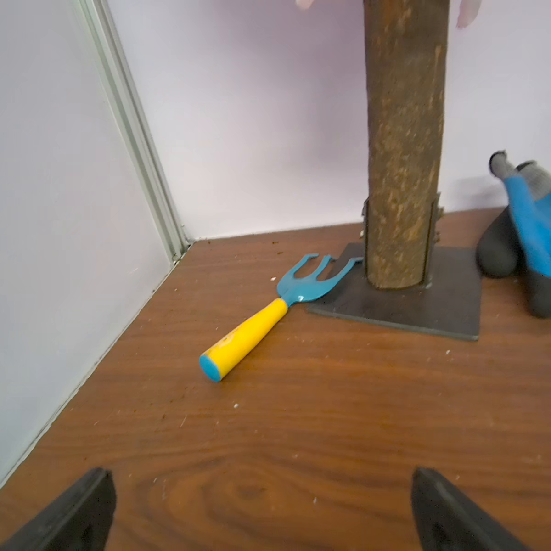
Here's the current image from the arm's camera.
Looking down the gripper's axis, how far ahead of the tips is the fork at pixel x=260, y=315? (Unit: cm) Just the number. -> 19.7
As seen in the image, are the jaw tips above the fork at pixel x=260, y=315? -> no
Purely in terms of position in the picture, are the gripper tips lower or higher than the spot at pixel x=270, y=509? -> higher
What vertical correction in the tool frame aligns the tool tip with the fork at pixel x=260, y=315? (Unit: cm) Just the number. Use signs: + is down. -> +6.0
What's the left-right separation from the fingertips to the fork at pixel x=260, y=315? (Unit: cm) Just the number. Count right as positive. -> +0.3
